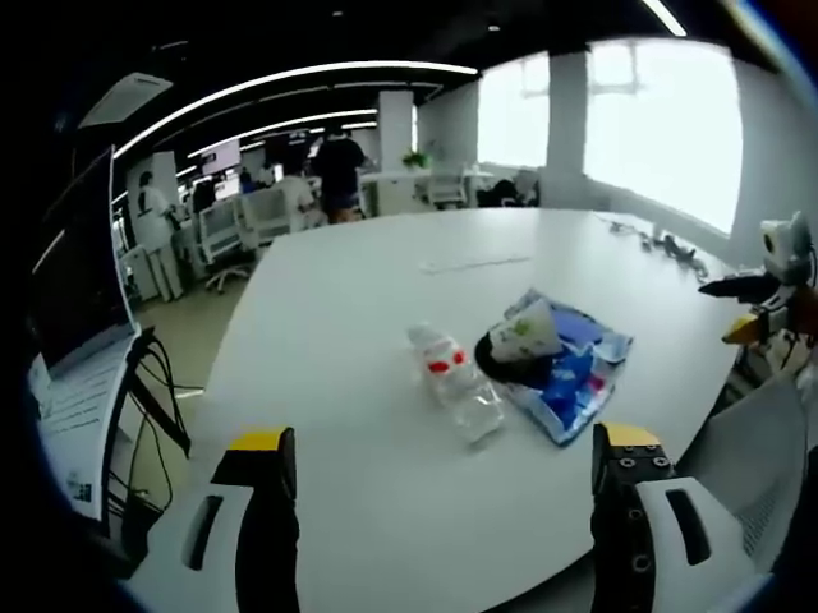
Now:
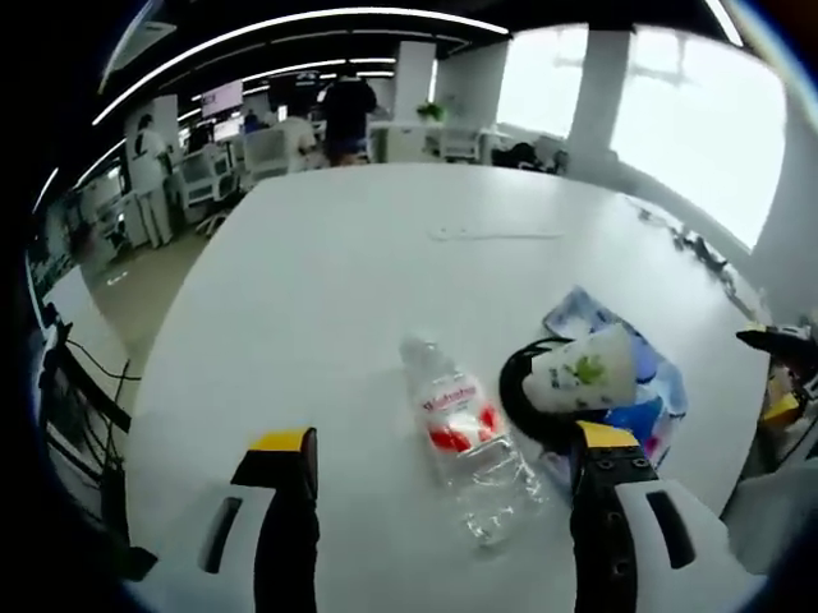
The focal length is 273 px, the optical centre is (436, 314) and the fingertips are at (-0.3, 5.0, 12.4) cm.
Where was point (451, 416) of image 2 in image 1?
[439, 356]
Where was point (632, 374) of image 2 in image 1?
[553, 328]
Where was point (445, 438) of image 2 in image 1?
[436, 367]
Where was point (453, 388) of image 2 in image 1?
[438, 342]
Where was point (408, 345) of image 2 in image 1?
[412, 330]
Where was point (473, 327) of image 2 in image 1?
[456, 323]
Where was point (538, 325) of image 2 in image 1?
[502, 318]
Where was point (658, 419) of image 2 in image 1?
[594, 363]
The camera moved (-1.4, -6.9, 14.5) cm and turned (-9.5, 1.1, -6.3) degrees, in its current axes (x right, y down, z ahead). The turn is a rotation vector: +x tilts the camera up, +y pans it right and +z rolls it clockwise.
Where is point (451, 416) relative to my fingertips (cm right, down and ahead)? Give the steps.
Same point in image 1: (439, 356)
Lens distortion: small
Without the rotation = (439, 356) rotated by (9.5, -1.1, 6.3) degrees = (432, 310)
Disparity in y = 310 − 416 = -106 px
Pixels from centre = 310 − 314 = -4 px
Depth = (focal length × move down − pixels from centre × move ahead) ÷ disparity = (273 × (-6.9) − (-4) × 14.5) ÷ (-106) = (-1883.7 − (-58)) ÷ (-106) = -1825.7 ÷ (-106) = 17.2 cm
Right of the camera ≈ 1.1 cm
Down from the camera ≈ 6.7 cm
From the fingertips = (right, down, depth) − fingertips = (1.1, 6.7, 17.2) − (-0.3, 5.0, 12.4) = (1.4, 1.7, 4.8) cm
Between the fingers? no
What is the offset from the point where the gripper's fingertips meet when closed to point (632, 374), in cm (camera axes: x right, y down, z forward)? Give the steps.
Same point in image 1: (553, 328)
Lens distortion: too large to triangulate
Depth ≈ 16.2 cm
Right of the camera ≈ 14.7 cm
Down from the camera ≈ 4.5 cm
From the fingertips = (right, down, depth) − fingertips = (14.7, 4.5, 16.2) − (-0.3, 5.0, 12.4) = (15.0, -0.5, 3.8) cm
Between the fingers? no
